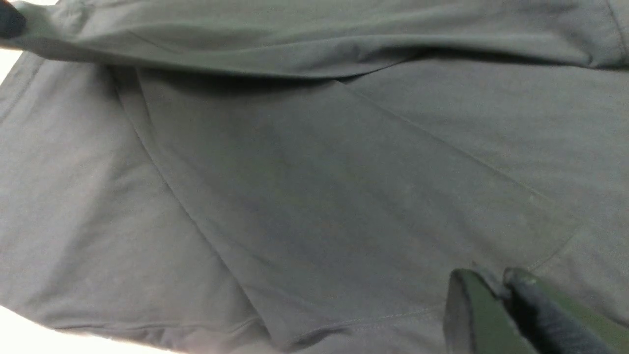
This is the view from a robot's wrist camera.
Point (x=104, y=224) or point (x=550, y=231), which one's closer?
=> point (x=550, y=231)
